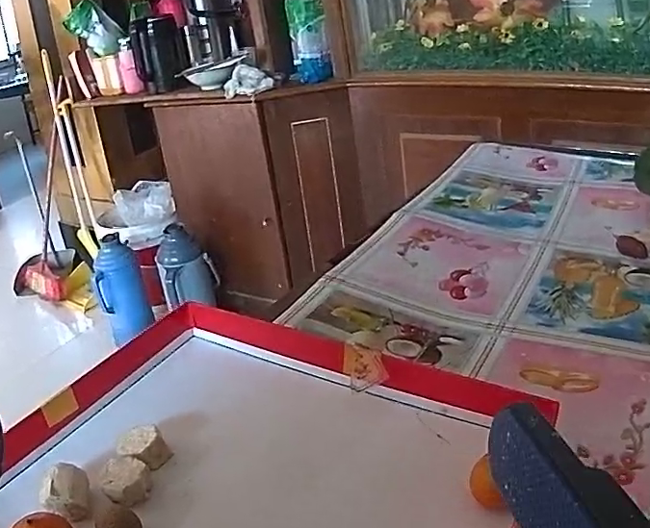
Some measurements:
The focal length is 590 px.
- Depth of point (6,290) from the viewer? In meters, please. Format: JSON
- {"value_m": 2.2}
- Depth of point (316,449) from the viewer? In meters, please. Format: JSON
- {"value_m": 0.3}
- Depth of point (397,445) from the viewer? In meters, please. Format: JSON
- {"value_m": 0.3}
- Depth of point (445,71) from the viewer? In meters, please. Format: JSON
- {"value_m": 1.4}
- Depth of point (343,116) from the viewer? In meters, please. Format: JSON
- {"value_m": 1.5}
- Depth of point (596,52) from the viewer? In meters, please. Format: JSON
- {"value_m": 1.2}
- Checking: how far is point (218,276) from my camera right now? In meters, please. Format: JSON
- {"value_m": 1.9}
